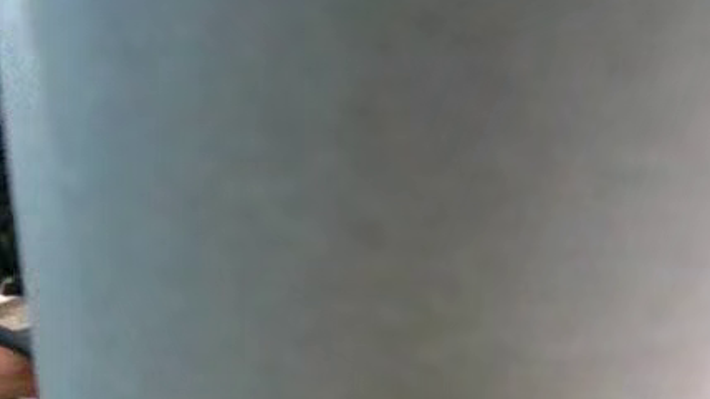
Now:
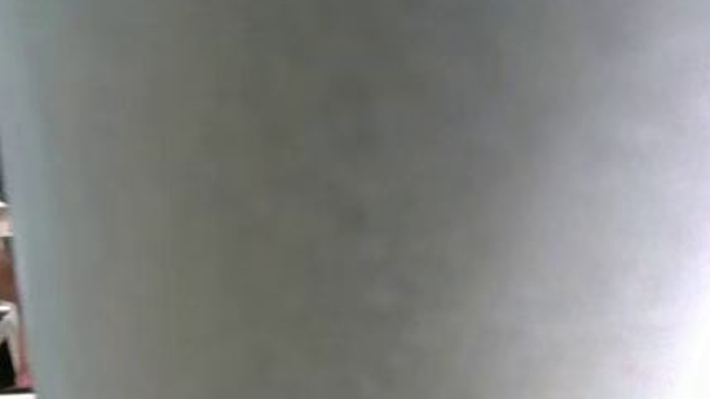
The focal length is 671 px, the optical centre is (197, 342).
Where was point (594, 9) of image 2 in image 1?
out of view
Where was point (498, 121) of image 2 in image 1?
out of view
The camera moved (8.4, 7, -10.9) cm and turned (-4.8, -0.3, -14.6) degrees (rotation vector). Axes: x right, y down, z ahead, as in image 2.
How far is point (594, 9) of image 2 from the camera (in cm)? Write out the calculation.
Same point in image 1: out of view, so can't triangulate
Depth by eye: about 3.5 cm
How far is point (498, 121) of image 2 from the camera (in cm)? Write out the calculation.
Same point in image 1: out of view, so can't triangulate
Depth by eye: about 3.7 cm
